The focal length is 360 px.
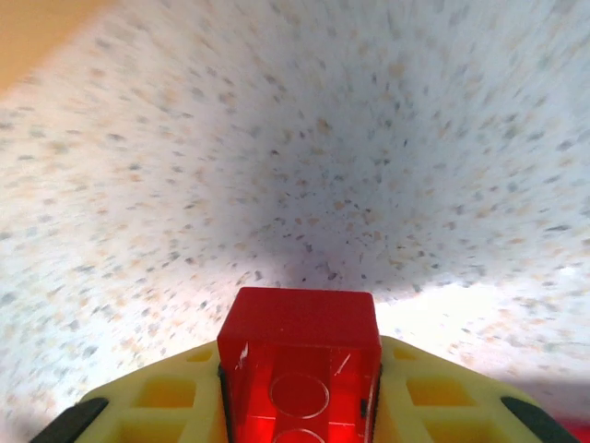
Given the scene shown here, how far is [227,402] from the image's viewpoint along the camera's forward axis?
76 millimetres

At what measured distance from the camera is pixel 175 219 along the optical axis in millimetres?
119

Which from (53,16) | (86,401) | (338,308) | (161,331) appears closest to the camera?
(86,401)

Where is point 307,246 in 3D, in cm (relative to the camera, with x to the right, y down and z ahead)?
(0.3, 0.7, 11.4)

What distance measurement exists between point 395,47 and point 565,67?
42 millimetres

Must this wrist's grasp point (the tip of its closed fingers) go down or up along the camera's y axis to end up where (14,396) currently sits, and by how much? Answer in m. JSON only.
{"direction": "down", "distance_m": 0.040}

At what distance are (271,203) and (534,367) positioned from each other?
0.317 feet

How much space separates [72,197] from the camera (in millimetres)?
124

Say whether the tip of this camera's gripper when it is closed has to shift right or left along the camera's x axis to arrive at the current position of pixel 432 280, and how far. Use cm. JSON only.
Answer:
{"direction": "right", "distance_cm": 4.0}

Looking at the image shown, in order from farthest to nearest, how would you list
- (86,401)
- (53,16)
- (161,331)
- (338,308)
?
1. (161,331)
2. (53,16)
3. (338,308)
4. (86,401)

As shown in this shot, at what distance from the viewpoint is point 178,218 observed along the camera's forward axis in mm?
119

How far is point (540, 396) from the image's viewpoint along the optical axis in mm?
114

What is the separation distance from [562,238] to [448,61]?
0.191ft

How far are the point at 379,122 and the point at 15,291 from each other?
14.9 centimetres

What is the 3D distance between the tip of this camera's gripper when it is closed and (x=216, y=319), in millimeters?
45

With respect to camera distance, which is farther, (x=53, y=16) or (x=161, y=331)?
(x=161, y=331)

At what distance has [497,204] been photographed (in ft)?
0.329

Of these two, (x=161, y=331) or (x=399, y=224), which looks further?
(x=161, y=331)

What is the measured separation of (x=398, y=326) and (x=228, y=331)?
6.3 cm

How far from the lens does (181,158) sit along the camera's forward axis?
0.370 feet

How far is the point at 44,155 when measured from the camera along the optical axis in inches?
4.76

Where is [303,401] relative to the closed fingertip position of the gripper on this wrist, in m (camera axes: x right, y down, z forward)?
(0.000, 0.003, -0.017)

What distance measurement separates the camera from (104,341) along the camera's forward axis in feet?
0.456

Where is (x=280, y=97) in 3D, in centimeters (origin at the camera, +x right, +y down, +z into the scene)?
(-0.4, -3.6, 10.3)

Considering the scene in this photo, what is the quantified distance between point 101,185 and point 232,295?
0.058 m

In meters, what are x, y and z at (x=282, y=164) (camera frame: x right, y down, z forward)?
(-0.004, -0.018, 0.108)

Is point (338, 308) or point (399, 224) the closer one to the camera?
point (338, 308)
